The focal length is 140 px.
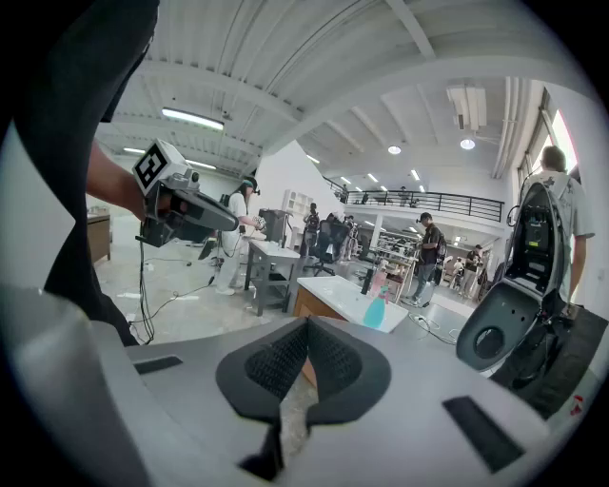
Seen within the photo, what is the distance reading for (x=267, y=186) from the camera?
149.73 inches

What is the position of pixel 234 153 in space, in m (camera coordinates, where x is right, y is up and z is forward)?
(-2.384, 2.998, 4.012)

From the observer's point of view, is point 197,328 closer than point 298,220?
Yes

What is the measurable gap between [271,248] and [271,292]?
62.9cm

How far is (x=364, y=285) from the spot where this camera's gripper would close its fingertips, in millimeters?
950

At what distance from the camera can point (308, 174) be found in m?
4.865

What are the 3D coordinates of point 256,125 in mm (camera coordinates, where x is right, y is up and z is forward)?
(-1036, 2459, 2382)

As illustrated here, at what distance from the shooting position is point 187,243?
357.6 centimetres

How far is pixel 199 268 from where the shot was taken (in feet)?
7.817

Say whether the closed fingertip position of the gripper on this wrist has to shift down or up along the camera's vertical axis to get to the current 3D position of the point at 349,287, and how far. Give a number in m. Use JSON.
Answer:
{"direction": "down", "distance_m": 0.274}

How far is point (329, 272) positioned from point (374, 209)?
18.050 feet

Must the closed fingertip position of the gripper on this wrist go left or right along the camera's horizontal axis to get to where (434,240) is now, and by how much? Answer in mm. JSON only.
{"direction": "right", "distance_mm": 1989}

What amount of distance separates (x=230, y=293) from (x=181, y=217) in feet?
6.832

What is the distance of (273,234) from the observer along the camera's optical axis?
3347mm

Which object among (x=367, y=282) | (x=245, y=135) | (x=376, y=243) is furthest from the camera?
(x=376, y=243)

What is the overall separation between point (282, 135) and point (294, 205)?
2.577m

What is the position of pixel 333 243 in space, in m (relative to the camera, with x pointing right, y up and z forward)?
(0.462, 0.020, 2.459)

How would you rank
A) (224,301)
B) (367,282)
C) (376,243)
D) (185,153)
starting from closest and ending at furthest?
(367,282), (224,301), (185,153), (376,243)

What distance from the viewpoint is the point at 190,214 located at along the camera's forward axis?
176mm

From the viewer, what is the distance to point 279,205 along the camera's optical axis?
4.451 m

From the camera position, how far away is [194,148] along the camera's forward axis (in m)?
3.702

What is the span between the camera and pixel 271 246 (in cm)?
191.0

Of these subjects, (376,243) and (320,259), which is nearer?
(320,259)

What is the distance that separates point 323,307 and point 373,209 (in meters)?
7.270

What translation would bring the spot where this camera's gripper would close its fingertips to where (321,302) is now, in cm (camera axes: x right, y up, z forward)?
(9.2, -29.6, 71.1)

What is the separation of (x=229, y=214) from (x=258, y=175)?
3702mm

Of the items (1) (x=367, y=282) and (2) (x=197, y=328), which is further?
(2) (x=197, y=328)
